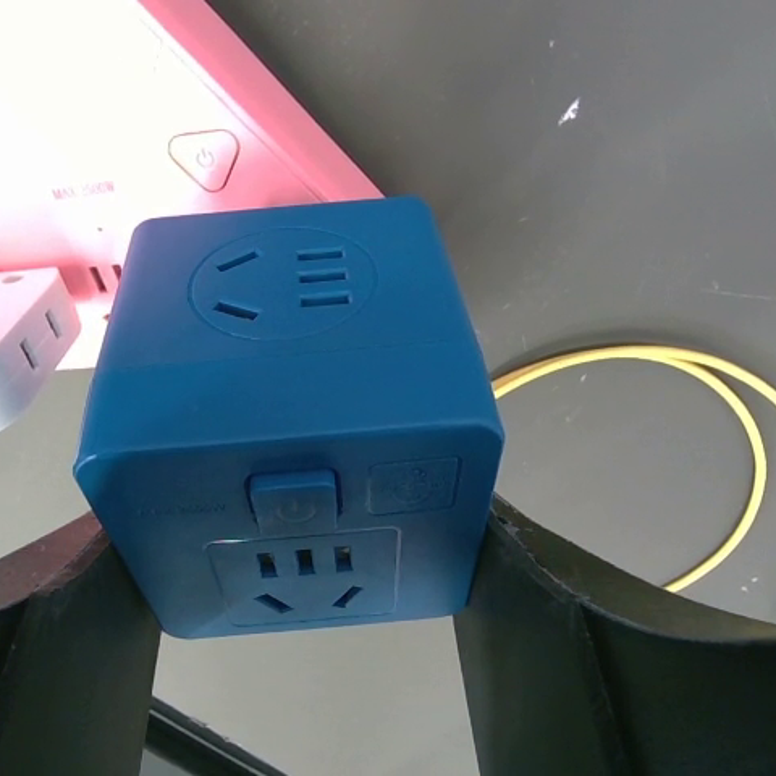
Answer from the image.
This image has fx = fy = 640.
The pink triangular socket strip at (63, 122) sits 0.137 m from the camera.
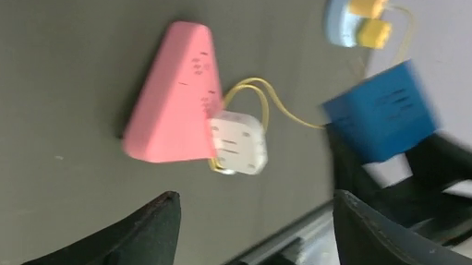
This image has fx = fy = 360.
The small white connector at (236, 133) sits 0.356 m from the camera.
